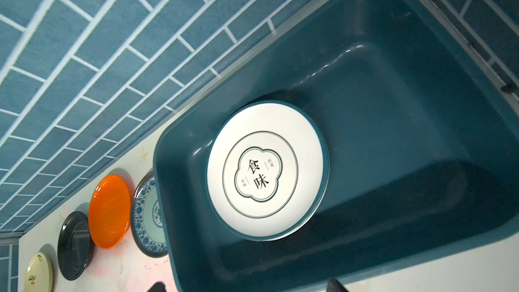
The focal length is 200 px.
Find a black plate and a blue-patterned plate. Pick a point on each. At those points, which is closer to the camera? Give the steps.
Black plate: pixel (75, 240), depth ~ 51.2 cm
Blue-patterned plate: pixel (147, 230), depth ~ 40.4 cm
Comparison: 40.4 < 51.2
Closer: blue-patterned plate
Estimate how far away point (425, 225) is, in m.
0.210
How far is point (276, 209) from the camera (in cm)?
26.9
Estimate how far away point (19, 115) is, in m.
0.341
